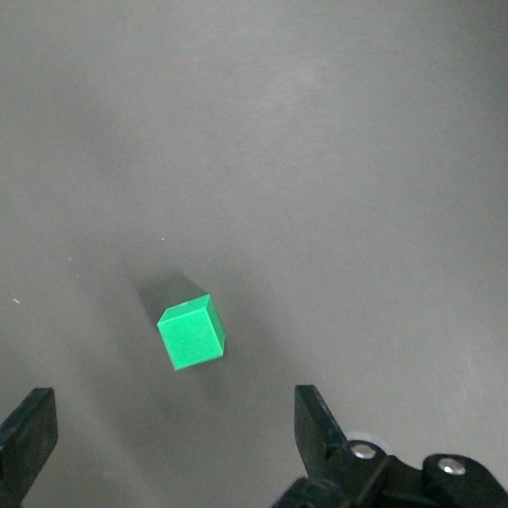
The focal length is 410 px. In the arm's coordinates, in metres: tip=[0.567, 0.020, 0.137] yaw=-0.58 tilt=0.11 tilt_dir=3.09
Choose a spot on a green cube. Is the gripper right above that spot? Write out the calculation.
Green cube: pixel (191, 328)
Where the gripper would land: (201, 330)
Error right in the picture ≈ -0.007 m
Error up in the picture ≈ 0.001 m
Picture right, in the arm's axes = (cos(yaw), sin(yaw)) = (cos(-0.58), sin(-0.58)) = (0.836, -0.548)
Picture up, in the arm's axes = (-sin(yaw), cos(yaw)) = (0.548, 0.836)
Move = error right × picture right + error up × picture up = -0.007 × (0.836, -0.548) + 0.001 × (0.548, 0.836) = (-0.005, 0.005) m
Target = tip + move = (0.567, 0.020) + (-0.005, 0.005) = (0.562, 0.025) m
Distance to move = √((-0.005)² + 0.005²) = 0.007 m
Lined up (within 0.02 m)? 0.007 < 0.02, so yes
